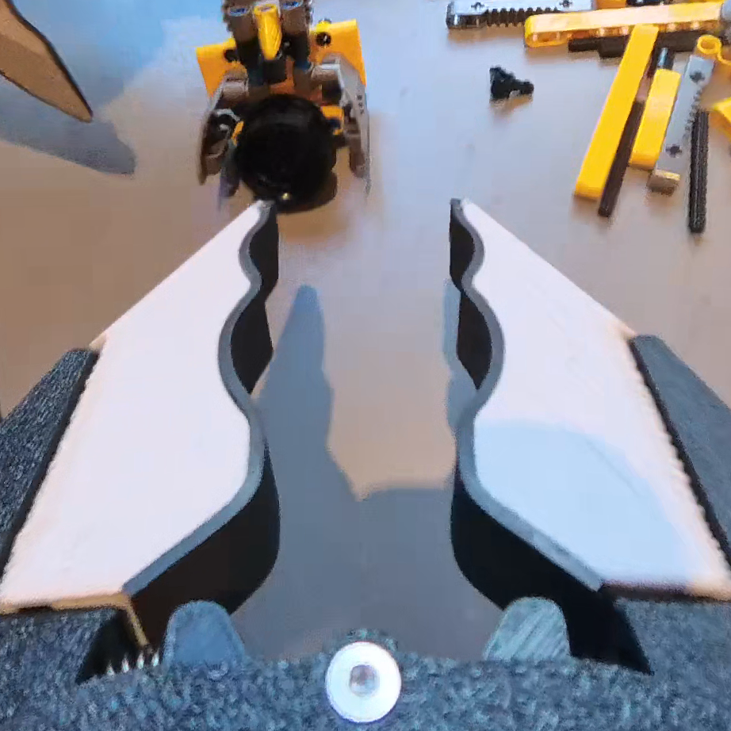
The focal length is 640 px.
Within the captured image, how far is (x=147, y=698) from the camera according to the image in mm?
55

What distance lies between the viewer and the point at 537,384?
0.289ft

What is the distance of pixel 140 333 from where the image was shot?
3.77 inches

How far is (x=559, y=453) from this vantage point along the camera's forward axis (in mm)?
79

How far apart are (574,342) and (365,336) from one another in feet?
0.354

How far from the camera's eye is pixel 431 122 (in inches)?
8.67

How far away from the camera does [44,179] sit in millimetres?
238

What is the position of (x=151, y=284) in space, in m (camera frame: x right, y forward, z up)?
(-0.073, 0.216, 0.030)

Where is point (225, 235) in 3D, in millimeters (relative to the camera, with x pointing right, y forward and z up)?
(-26, 118, 26)

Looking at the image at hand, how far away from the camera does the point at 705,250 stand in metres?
0.190

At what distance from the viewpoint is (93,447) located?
7.9 cm

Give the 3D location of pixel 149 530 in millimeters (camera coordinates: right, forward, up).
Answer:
(-23, 71, -17)

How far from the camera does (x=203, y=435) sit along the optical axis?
81 mm
